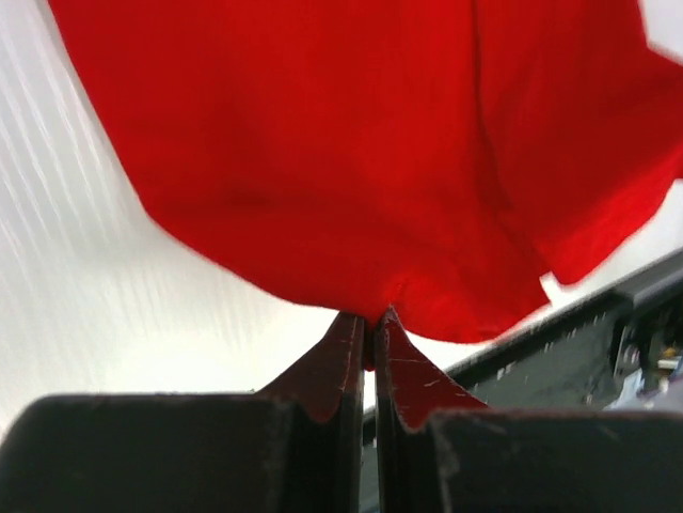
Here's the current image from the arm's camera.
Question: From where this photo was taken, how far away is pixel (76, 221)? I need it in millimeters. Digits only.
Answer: 154

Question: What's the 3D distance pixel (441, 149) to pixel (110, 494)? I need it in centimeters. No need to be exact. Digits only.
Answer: 20

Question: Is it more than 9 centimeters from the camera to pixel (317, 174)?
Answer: Yep.

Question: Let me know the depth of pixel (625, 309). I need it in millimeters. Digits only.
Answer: 355

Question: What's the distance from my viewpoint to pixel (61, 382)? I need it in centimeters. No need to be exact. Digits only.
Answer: 17

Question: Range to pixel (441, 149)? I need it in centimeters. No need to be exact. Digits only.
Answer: 21

